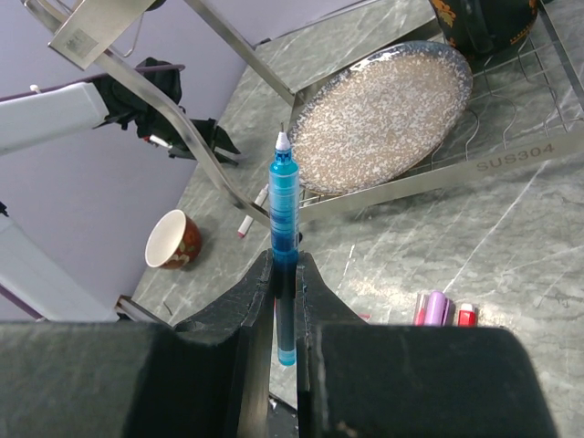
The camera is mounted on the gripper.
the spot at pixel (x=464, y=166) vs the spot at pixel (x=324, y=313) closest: the spot at pixel (x=324, y=313)
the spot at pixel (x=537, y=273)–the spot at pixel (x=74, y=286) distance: 53.4 cm
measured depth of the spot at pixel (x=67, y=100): 47.2 cm
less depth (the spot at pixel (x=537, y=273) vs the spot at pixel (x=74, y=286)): the spot at pixel (x=537, y=273)
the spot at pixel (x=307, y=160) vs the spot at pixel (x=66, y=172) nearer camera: the spot at pixel (x=307, y=160)
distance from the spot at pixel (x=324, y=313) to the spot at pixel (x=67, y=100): 53.0 cm
